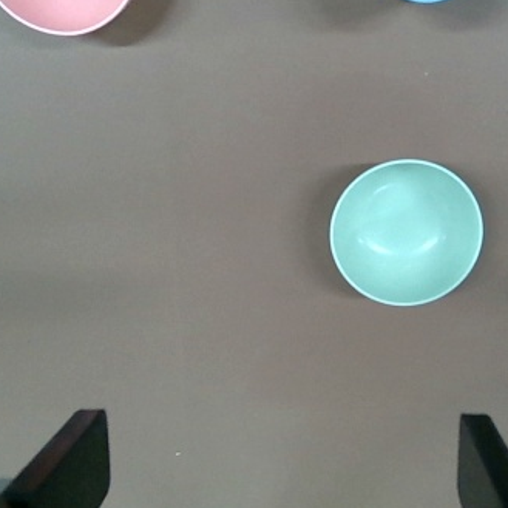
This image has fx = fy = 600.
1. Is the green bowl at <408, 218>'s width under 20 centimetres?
yes
